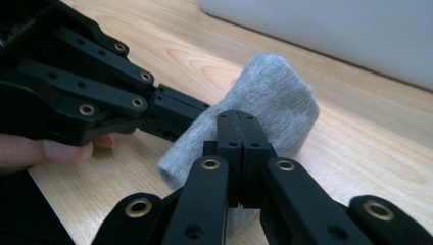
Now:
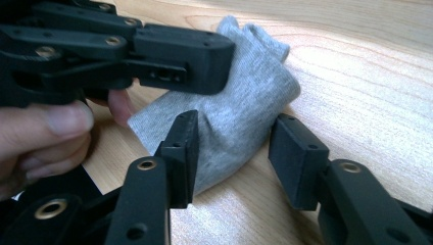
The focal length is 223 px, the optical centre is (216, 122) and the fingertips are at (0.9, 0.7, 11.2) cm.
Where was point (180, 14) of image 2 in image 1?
[162, 45]
